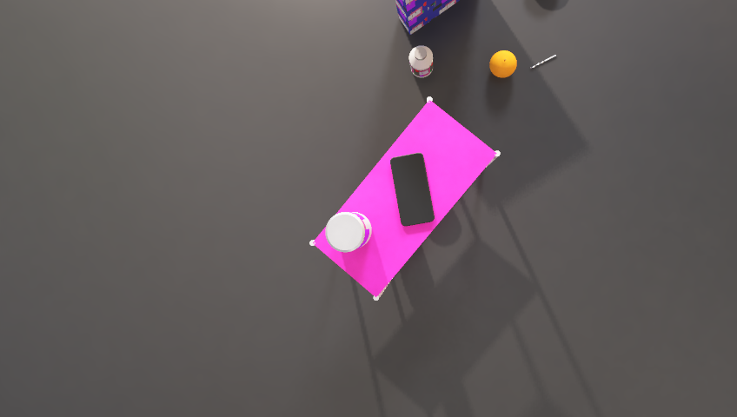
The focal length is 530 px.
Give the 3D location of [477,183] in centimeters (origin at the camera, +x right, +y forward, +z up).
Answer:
(28.9, 140.3, 6.6)

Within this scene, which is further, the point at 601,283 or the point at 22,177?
the point at 22,177

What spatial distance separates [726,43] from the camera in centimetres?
132.6

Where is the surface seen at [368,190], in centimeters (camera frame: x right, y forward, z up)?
(0.1, 107.8, 3.6)

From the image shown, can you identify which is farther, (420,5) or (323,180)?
(323,180)

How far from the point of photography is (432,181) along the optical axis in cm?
106.2

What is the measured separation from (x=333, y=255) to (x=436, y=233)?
0.417m

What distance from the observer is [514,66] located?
1.342 meters

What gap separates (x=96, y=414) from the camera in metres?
1.540

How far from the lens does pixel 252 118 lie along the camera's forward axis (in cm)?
148.4

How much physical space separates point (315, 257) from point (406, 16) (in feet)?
2.204

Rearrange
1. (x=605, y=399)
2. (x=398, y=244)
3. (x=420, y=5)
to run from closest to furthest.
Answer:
1. (x=398, y=244)
2. (x=420, y=5)
3. (x=605, y=399)

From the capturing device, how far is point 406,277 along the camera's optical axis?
1.426 m

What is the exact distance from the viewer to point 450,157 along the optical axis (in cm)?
105.7

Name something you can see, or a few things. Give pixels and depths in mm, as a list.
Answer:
- can (348, 231): 972 mm
- bottle (421, 61): 1318 mm
- phone (412, 189): 1059 mm

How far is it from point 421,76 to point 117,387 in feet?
4.044

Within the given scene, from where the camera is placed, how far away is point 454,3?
1407mm

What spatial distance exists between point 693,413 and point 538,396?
379 millimetres
